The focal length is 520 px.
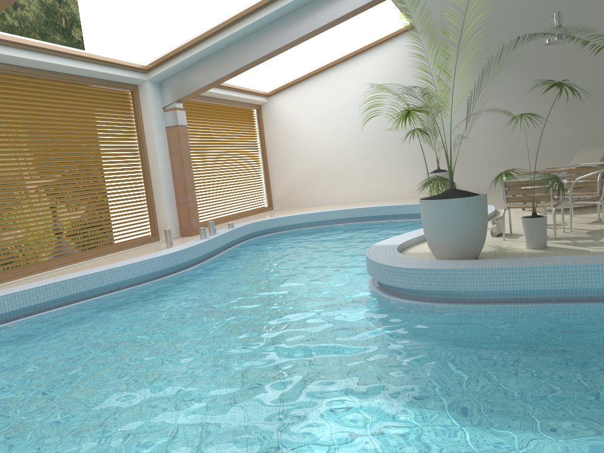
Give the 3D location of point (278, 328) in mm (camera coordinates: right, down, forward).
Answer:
(-202, 881, 4532)

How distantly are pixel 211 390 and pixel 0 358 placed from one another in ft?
7.83

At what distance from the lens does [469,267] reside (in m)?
4.53

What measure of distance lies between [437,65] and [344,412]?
129 inches

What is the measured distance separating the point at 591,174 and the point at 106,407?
213 inches

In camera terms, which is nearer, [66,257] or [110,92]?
[66,257]

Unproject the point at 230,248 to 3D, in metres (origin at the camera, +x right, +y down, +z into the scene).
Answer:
(-1.35, 0.41, 9.93)

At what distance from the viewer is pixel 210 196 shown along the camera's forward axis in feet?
41.2

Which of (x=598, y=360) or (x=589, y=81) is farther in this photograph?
(x=589, y=81)

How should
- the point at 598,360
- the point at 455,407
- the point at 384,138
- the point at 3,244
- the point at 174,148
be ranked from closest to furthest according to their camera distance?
the point at 455,407, the point at 598,360, the point at 174,148, the point at 384,138, the point at 3,244

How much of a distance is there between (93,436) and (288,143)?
12.3m

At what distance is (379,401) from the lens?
2936mm

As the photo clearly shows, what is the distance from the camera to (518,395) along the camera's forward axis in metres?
2.83

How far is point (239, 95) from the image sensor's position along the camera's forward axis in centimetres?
1320

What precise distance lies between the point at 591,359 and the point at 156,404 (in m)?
2.68

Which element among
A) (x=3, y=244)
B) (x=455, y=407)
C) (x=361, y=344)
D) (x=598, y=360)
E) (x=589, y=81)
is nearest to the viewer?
(x=455, y=407)

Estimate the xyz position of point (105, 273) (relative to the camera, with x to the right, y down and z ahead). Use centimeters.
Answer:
(-254, 61, 678)

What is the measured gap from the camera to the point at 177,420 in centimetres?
298

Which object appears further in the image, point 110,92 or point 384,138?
point 384,138

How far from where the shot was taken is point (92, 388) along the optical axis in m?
3.62

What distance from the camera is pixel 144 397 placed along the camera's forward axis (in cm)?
337

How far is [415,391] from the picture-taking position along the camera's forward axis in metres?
3.02

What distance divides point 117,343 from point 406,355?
2.57 metres
